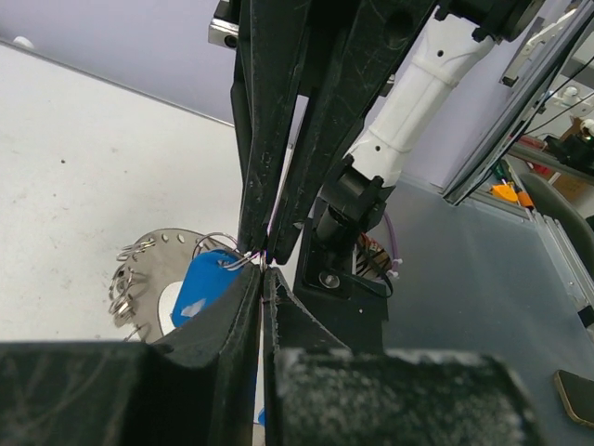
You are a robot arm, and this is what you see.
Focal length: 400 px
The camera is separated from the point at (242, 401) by 82 millimeters.
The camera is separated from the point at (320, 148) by 123 millimeters.
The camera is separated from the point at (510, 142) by 747 millimeters.
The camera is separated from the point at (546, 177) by 1302 millimeters.
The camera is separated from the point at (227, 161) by 692 millimeters.
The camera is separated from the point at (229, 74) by 776 millimeters.
